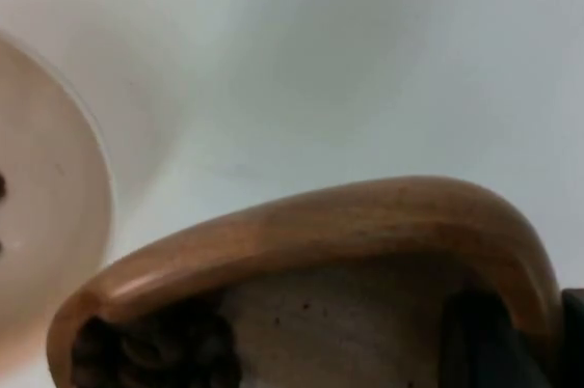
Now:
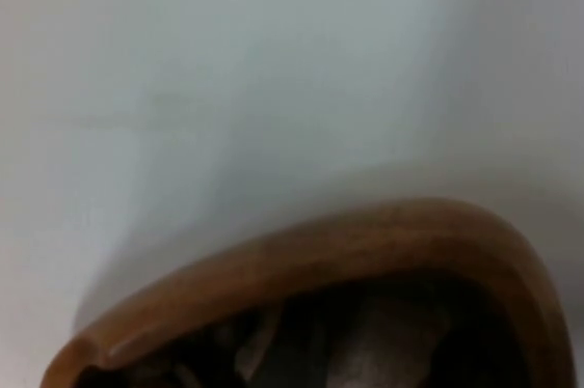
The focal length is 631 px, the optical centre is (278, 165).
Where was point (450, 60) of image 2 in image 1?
[359, 174]
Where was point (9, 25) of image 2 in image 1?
[198, 124]
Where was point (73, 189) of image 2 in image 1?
[207, 191]
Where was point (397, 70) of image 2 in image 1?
[339, 173]
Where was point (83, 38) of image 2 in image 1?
[226, 135]
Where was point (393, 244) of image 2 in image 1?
moved
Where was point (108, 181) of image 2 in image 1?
[222, 191]
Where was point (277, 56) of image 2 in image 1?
[297, 158]
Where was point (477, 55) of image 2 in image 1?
[368, 174]
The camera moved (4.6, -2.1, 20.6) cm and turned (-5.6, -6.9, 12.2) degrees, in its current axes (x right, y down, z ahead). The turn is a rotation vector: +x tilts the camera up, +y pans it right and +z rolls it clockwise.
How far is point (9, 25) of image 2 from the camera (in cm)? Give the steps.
Match in image 1: (198, 124)
Lens distortion: small
Without the rotation = (198, 124) rotated by (5.6, 6.9, -12.2) degrees = (260, 72)
Shift in x = 260 - 9 = 251 px
Pixels from centre = 260 - 278 = -18 px
Depth = (focal length * move right - pixels from centre * move ahead) / shift = (631 * 4.6 - (-18) * 20.6) / 251 = (2902.6 - (-370.8)) / 251 = 3273.4 / 251 = 13.0 cm
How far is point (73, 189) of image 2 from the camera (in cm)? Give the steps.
Match in image 1: (207, 191)
Lens distortion: small
Without the rotation = (207, 191) rotated by (5.6, 6.9, -12.2) degrees = (283, 136)
Shift in x = 283 - 73 = 210 px
Pixels from centre = 283 - 278 = 5 px
Depth = (focal length * move right - pixels from centre * move ahead) / shift = (631 * 4.6 - 5 * 20.6) / 210 = (2902.6 - 103) / 210 = 2799.6 / 210 = 13.3 cm
